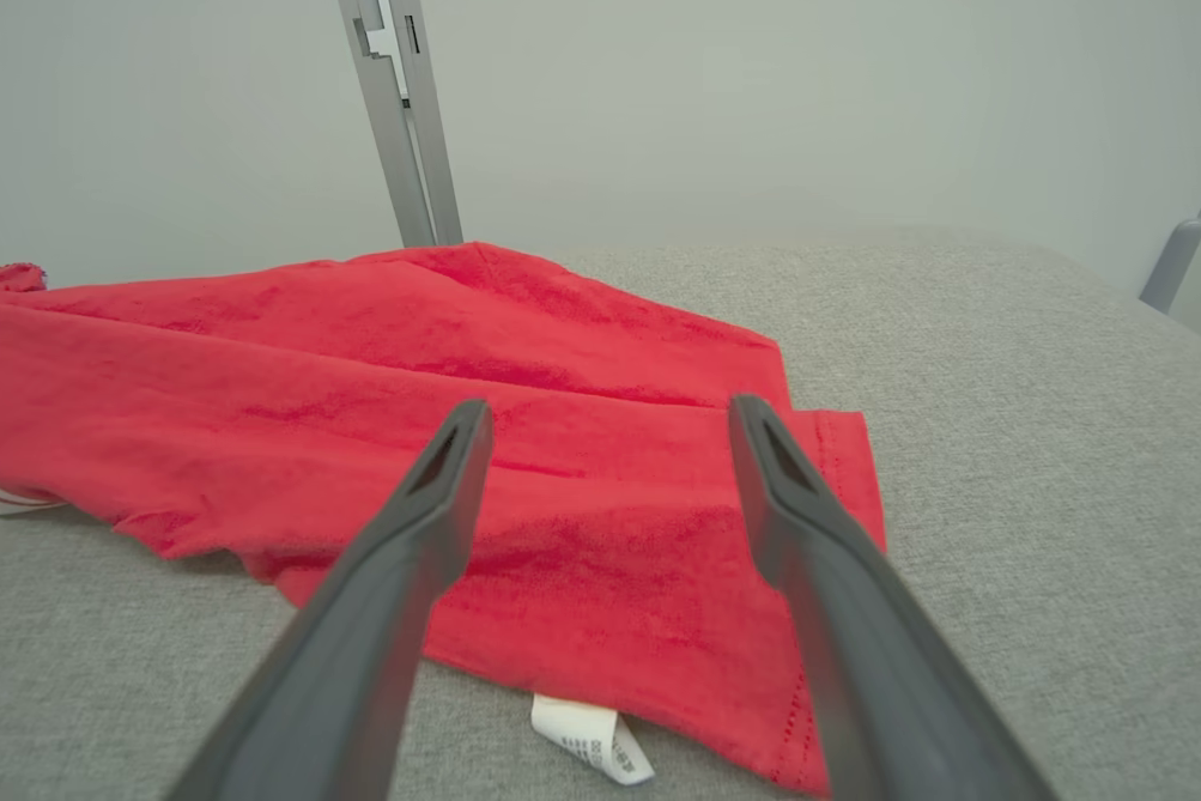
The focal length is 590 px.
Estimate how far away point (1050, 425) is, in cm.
25.1
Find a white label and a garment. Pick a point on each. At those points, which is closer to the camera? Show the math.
White label: pixel (584, 727), depth ≈ 15.6 cm
Garment: pixel (218, 407), depth ≈ 23.7 cm
Depths: 15.6 < 23.7
Answer: white label
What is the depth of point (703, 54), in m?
0.625
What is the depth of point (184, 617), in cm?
19.1
